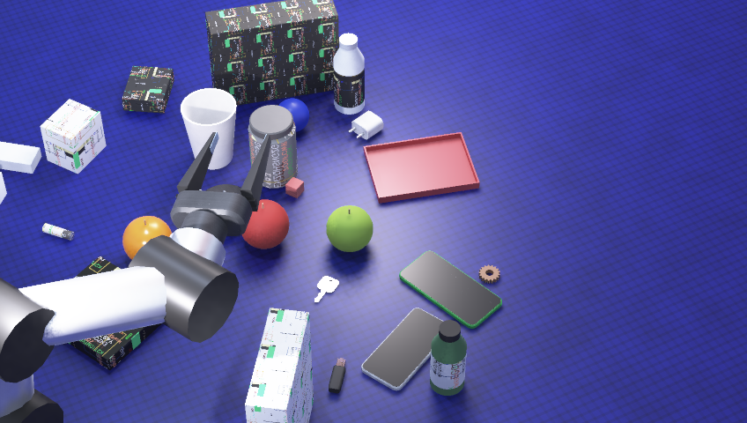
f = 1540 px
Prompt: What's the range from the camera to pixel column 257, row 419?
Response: approximately 1.96 meters

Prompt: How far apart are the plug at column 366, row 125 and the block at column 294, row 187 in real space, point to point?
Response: approximately 0.18 meters

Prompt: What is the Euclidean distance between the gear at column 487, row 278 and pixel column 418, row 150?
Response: approximately 0.30 meters

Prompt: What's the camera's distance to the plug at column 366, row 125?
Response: approximately 2.54 meters

